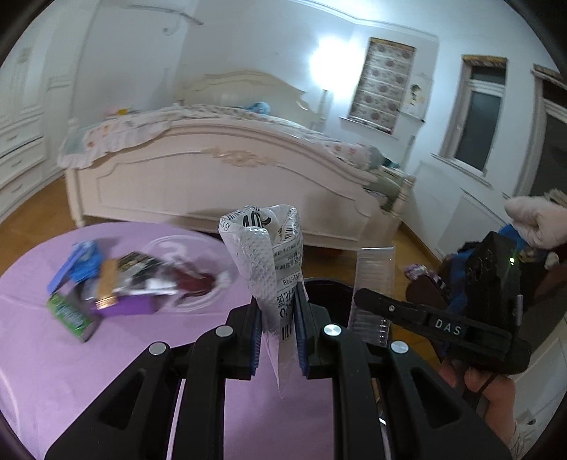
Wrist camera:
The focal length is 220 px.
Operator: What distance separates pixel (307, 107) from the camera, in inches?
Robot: 100.6 inches
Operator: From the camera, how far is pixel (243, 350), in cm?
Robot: 6.9 centimetres
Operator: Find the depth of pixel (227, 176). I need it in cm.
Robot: 93.6 centimetres
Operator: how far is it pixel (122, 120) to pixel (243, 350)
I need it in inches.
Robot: 40.1 inches
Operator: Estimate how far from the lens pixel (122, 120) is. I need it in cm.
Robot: 64.6 centimetres
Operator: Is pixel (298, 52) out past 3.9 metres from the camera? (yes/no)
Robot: no
